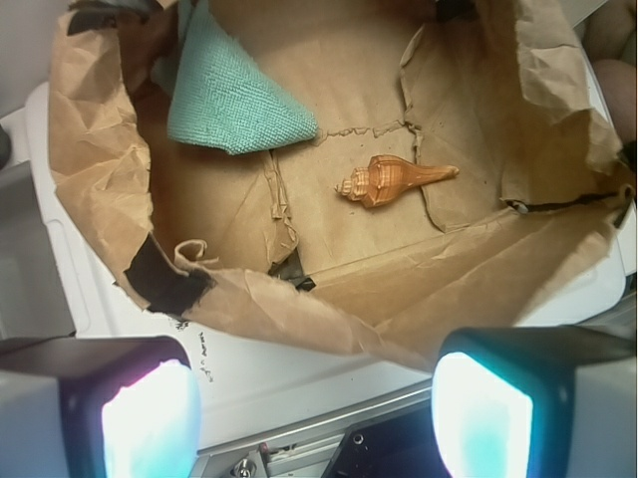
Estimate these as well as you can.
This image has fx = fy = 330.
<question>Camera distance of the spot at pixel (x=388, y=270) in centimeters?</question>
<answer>23.3 centimetres.</answer>
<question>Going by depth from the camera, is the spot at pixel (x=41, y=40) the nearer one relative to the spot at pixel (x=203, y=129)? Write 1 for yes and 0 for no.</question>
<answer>0</answer>
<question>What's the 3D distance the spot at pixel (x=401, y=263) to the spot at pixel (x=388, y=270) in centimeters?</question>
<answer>1.1 centimetres.</answer>
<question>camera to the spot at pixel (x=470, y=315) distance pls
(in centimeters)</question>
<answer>15.2 centimetres.</answer>
